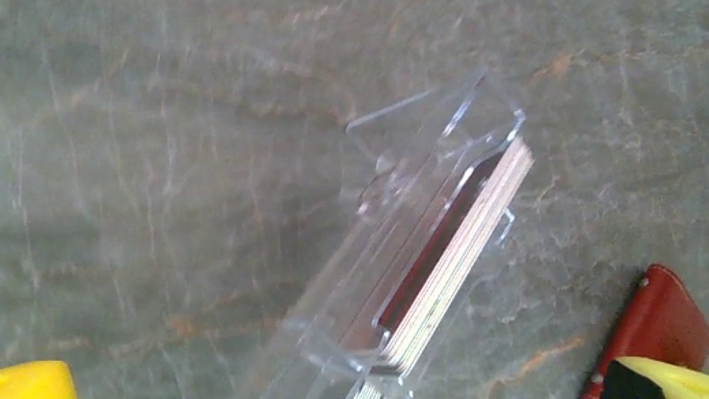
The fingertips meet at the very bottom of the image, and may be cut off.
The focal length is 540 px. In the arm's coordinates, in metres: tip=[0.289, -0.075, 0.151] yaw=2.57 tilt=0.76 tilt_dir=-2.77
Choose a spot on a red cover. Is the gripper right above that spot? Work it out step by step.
Red cover: pixel (664, 328)
Spot straight below the gripper: (169, 319)
Gap right in the picture ≈ 0.295 m
Gap up in the picture ≈ -0.022 m
Picture right, in the arm's axes = (cos(yaw), sin(yaw)) = (cos(2.57), sin(2.57)) = (-0.841, 0.541)
Picture up, in the arm's axes = (-sin(yaw), cos(yaw)) = (-0.541, -0.841)
Move = gap right × picture right + gap up × picture up = 0.295 × (-0.841, 0.541) + (-0.022) × (-0.541, -0.841) = (-0.236, 0.178) m
Target = tip + move = (0.289, -0.075) + (-0.236, 0.178) = (0.053, 0.103) m
Distance to move = √((-0.236)² + 0.178²) = 0.296 m
Lined up (within 0.02 m)? 0.296 ≥ 0.02, so no
